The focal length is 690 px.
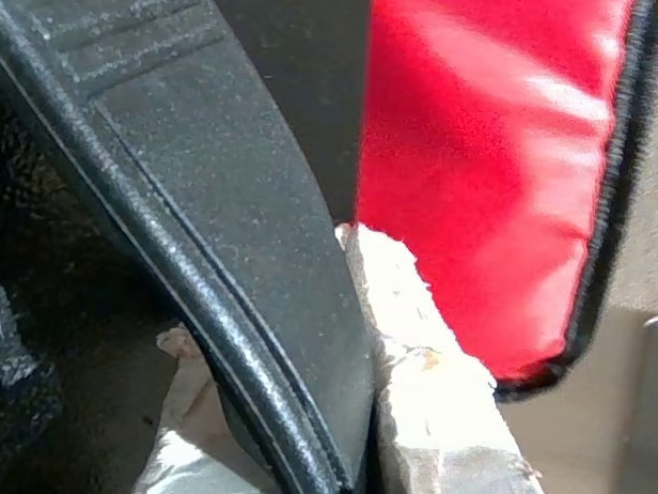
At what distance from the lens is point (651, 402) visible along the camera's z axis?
33.4 centimetres

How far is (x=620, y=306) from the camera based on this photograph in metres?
0.31

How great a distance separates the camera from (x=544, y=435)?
1.278 ft

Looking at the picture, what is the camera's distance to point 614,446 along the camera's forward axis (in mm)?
366

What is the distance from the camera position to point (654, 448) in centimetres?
35.4

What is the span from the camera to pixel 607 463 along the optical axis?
0.38 m
